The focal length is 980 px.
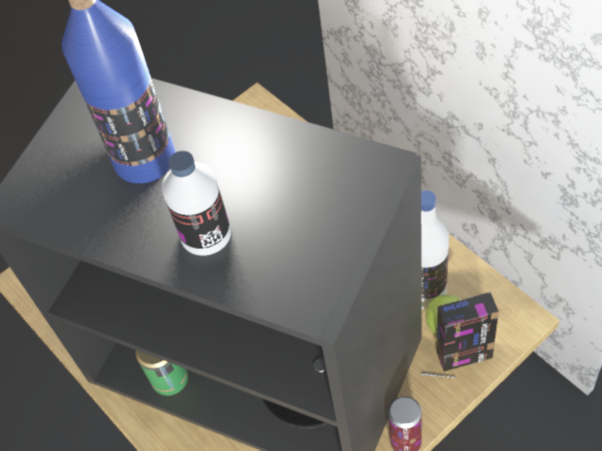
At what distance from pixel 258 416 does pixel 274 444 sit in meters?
0.059

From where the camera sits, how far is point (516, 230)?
6.891 ft

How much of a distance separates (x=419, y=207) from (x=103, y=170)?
448mm

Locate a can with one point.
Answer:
(404, 424)

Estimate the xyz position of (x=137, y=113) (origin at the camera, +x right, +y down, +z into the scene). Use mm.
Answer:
(-204, -141, 1229)

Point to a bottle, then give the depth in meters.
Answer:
(196,205), 1.172 meters

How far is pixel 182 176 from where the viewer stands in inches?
45.31

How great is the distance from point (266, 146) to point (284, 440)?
1.859ft

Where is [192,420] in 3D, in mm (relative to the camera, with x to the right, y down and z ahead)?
(-188, 338, 1699)

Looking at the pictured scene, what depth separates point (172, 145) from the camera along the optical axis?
1.344 meters

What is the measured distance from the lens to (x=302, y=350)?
146.1cm

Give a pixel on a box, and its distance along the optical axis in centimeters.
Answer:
(467, 331), 160.8 centimeters

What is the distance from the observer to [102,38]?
1.132 meters

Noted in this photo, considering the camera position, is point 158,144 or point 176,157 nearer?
point 176,157

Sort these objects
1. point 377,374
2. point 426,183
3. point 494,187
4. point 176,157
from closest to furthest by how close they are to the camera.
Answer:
1. point 176,157
2. point 377,374
3. point 494,187
4. point 426,183

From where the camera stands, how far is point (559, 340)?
89.62 inches

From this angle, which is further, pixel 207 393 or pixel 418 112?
pixel 418 112

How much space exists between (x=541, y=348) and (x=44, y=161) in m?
1.427

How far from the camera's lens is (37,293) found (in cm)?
150.0

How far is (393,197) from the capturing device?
128.0 centimetres
